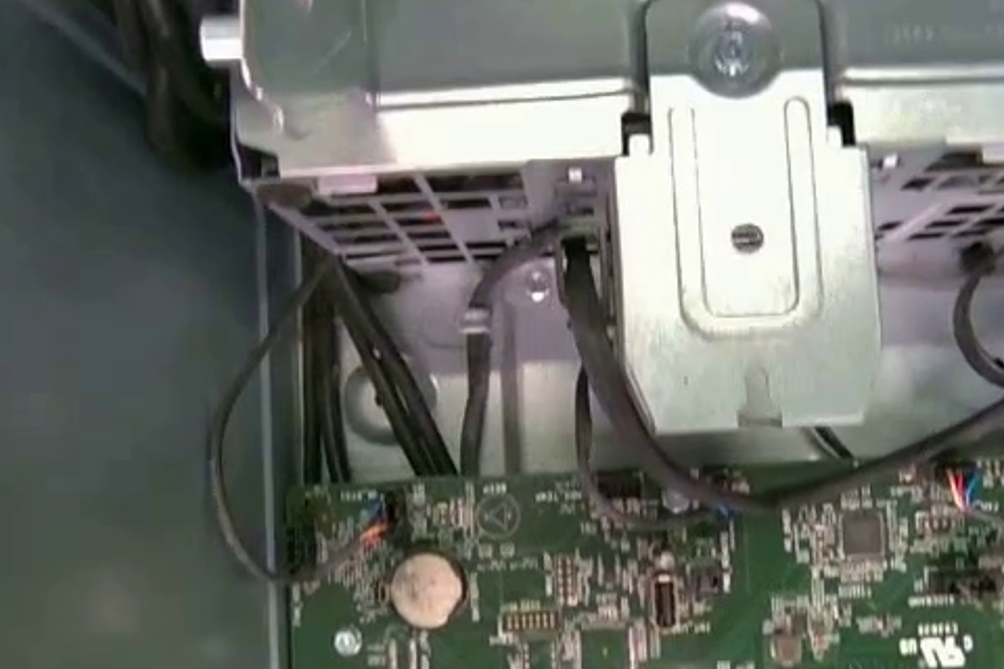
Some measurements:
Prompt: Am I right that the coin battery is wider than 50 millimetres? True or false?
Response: false

